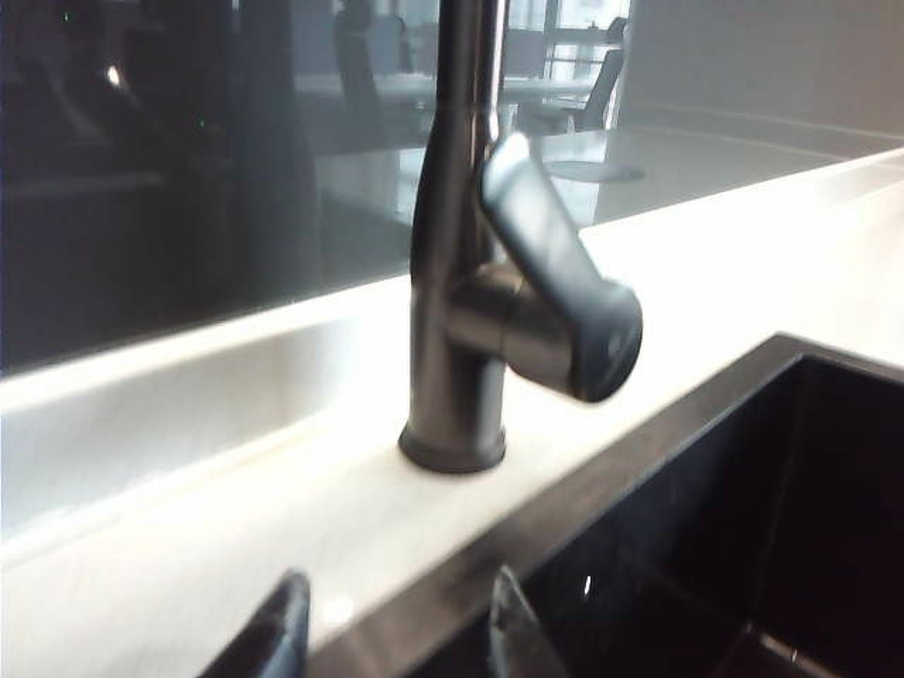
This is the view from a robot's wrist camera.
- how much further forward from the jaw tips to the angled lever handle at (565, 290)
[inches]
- The angled lever handle at (565, 290): 4 inches.
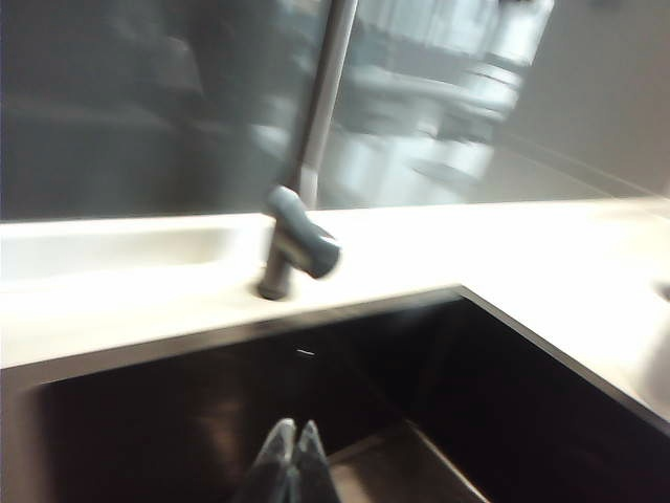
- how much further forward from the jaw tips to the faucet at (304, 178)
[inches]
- The faucet at (304, 178): 14 inches.
